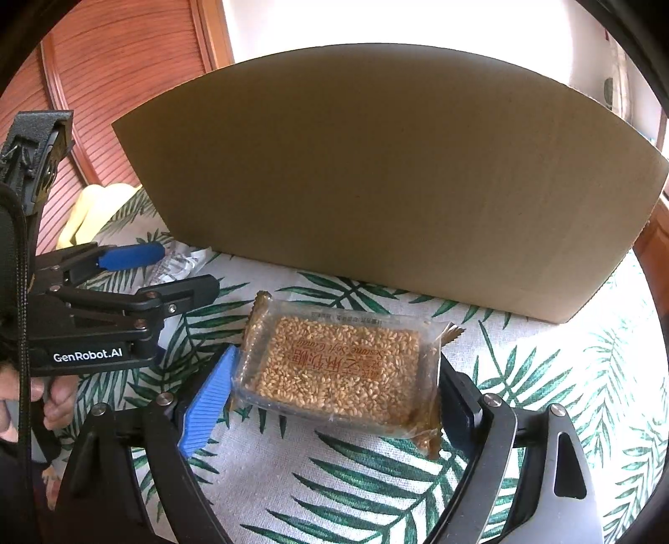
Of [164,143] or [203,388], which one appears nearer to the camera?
[203,388]

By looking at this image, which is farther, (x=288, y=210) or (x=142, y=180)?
(x=142, y=180)

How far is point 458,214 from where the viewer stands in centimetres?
8.8

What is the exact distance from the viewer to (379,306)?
13.8cm

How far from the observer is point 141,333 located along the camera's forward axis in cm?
8.2

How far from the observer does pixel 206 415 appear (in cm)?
7.4

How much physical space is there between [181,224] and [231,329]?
0.091m

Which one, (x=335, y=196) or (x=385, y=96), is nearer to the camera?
(x=385, y=96)

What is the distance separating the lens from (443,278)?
0.392ft

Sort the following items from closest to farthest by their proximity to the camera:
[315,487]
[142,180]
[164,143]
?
[315,487]
[164,143]
[142,180]

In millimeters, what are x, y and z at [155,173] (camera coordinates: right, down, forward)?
(-110, -66, 128)

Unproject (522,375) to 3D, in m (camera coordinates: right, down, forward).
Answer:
(0.102, 0.051, 0.100)

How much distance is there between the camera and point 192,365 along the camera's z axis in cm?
12.6

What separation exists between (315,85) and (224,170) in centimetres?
6.4

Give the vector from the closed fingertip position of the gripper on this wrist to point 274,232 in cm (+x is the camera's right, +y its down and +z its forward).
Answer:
(-3.0, -6.1, 0.6)

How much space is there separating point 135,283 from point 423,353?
21.8cm

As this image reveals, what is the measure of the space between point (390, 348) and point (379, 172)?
0.068 m

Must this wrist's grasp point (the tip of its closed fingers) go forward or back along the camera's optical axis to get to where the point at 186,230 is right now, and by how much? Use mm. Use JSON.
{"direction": "forward", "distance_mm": 42}

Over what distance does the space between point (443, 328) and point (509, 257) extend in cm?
4.4

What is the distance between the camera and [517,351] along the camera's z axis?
0.108 m

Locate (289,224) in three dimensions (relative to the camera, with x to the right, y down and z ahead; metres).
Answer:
(-0.019, -0.026, 0.126)

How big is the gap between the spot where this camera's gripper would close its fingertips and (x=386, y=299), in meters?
0.041

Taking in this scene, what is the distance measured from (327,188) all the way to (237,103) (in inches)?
2.00

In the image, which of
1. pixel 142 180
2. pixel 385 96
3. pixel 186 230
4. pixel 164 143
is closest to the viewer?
pixel 385 96

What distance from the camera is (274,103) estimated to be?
0.245 feet

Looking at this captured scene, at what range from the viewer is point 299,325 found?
0.113 metres

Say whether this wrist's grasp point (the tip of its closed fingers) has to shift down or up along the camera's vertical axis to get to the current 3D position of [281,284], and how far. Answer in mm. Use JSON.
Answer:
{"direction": "up", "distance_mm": 32}
